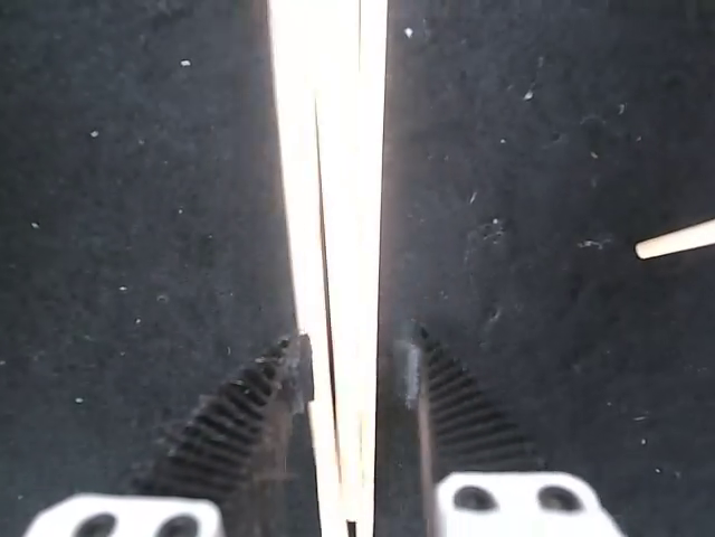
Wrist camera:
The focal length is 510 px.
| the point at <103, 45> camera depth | 12 centimeters |
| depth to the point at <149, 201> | 13 centimeters |
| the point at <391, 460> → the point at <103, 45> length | 14 centimeters |
